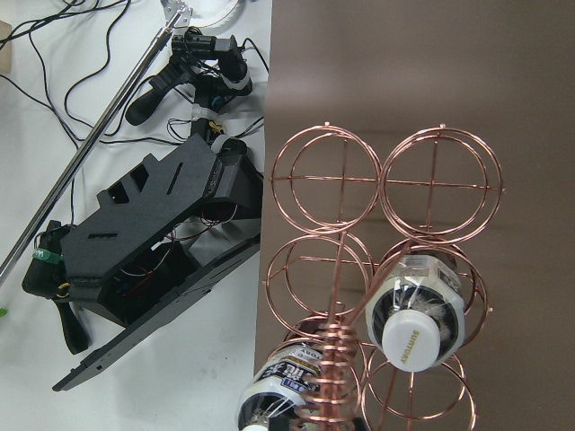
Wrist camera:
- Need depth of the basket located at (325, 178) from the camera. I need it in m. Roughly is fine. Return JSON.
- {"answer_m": 0.51}
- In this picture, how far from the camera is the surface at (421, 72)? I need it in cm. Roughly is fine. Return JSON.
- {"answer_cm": 48}
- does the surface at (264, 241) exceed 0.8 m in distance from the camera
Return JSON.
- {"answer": false}
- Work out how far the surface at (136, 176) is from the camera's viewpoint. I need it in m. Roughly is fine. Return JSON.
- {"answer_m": 0.60}
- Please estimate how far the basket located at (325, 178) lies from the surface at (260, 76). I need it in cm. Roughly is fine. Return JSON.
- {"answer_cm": 23}
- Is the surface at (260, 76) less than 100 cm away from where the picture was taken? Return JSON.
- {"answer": true}
